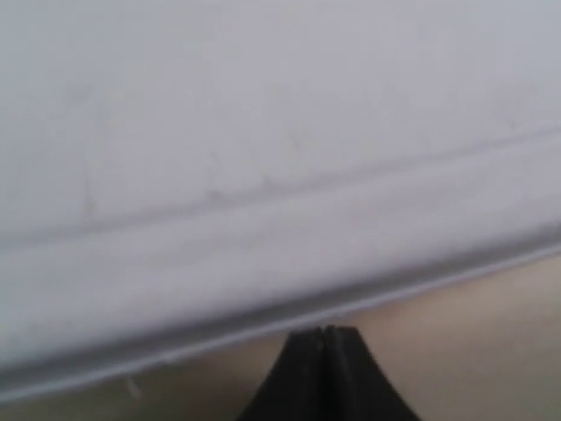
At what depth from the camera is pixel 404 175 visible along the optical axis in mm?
163

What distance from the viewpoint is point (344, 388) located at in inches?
3.54

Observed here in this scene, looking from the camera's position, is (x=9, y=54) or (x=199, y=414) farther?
(x=9, y=54)

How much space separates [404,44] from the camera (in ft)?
0.578

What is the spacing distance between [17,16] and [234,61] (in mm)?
57

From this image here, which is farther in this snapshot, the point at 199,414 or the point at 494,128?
the point at 494,128

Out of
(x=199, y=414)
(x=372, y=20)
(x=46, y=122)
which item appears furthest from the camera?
(x=372, y=20)

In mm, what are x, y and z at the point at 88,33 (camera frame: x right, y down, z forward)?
(-51, -47, 165)

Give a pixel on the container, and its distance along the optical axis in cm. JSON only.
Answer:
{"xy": [296, 127], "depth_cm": 16.3}

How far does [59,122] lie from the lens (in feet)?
0.512

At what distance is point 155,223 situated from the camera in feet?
0.490

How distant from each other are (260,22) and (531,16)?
86 millimetres

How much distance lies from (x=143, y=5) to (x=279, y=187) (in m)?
0.064

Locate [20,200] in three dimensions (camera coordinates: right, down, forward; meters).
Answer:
(-0.062, -0.002, 0.148)

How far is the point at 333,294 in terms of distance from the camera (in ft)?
0.484

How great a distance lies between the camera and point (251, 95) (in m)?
0.165

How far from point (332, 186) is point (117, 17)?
74 millimetres

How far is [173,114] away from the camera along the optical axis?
16.0 centimetres
